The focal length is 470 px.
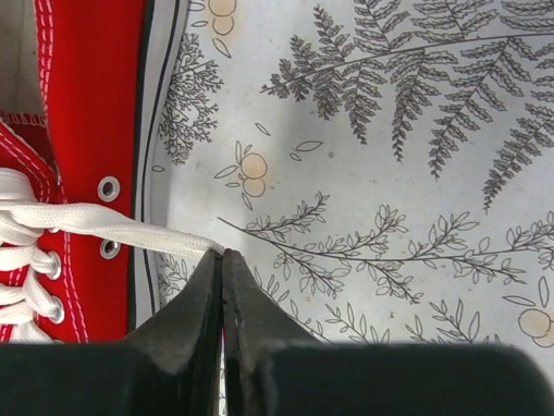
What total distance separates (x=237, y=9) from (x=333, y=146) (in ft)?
0.20

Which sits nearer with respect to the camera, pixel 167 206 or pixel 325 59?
pixel 325 59

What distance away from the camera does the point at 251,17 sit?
0.543 feet

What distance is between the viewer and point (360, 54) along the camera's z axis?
0.16m

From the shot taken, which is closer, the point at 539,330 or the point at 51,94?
the point at 51,94

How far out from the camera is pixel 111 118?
0.477 ft

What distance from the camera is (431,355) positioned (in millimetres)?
35

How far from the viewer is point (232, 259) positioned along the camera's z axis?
133 millimetres

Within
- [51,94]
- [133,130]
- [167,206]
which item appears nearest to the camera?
[51,94]

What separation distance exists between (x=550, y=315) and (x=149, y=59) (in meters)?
0.15

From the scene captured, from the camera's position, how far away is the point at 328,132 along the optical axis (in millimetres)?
165

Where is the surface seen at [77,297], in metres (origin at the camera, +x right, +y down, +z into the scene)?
(-0.066, 0.030, 0.151)

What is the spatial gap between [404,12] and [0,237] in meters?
0.15

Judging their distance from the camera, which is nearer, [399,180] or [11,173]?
[11,173]

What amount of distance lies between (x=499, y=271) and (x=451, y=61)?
0.224 feet

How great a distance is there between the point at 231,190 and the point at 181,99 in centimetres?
4.0

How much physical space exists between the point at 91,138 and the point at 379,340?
0.12 m

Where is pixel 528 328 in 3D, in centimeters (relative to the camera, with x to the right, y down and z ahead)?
(8.0, 3.8, 15.9)

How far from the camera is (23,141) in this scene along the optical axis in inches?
5.61

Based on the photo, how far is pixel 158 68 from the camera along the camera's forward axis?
0.538ft

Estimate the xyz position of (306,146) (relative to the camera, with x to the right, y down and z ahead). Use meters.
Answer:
(0.010, -0.022, 0.169)

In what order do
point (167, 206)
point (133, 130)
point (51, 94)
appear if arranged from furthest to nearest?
1. point (167, 206)
2. point (133, 130)
3. point (51, 94)

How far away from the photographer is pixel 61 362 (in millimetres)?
32
